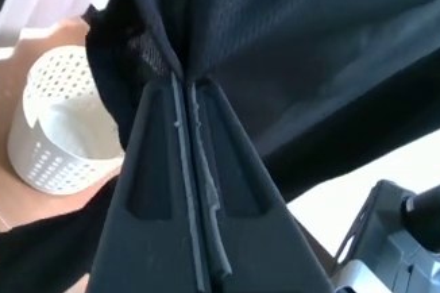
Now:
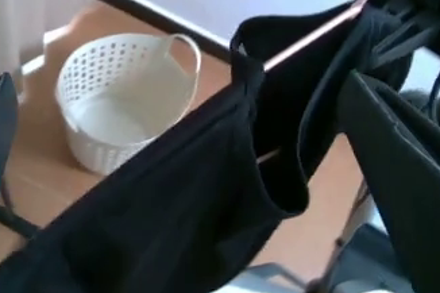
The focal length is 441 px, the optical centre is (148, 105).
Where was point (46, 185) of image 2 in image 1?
out of view
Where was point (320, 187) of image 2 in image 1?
hidden
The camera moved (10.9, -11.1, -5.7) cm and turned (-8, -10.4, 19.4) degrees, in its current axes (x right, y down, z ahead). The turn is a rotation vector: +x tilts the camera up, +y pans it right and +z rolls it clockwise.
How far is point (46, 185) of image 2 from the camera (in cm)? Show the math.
Match in image 1: out of view, so can't triangulate
Depth: about 141.8 cm
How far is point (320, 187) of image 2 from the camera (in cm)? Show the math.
Match in image 1: hidden, so can't triangulate
Depth: about 157.8 cm
